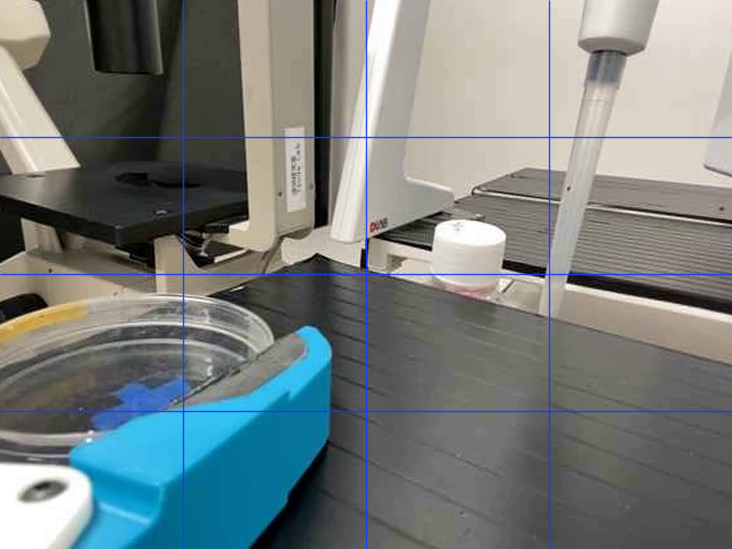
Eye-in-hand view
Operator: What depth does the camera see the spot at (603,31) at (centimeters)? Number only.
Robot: 27.8
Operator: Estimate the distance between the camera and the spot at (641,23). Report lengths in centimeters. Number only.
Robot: 27.6
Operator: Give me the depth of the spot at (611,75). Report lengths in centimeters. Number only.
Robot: 28.9
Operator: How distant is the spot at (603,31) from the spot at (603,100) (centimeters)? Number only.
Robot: 3.3
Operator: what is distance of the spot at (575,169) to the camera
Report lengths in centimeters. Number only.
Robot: 30.3
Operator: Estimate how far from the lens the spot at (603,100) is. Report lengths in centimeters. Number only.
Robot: 29.3
